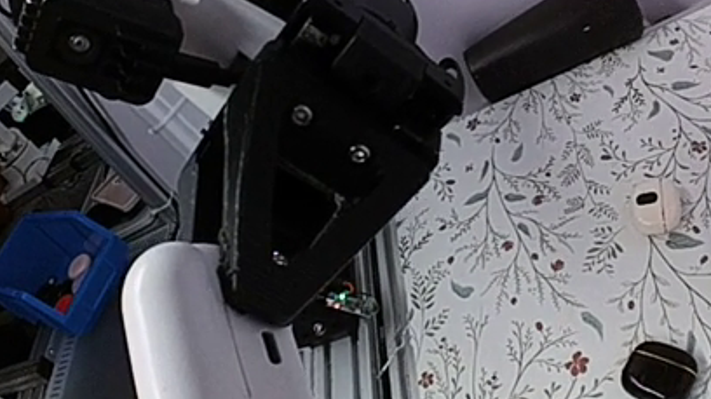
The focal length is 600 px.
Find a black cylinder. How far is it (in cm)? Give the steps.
Pixel: (589, 18)
Edge pixels: (536, 3), (569, 69)
Size in the image = √((569 - 536)² + (69 - 3)²) = 74 px
Actual size ≈ 8.5 cm
Depth = focal length × actual size / size in the image = 600 × 8.5 / 74 = 68.9 cm
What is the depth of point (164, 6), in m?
0.185
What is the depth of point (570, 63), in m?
0.659
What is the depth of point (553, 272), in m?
0.489
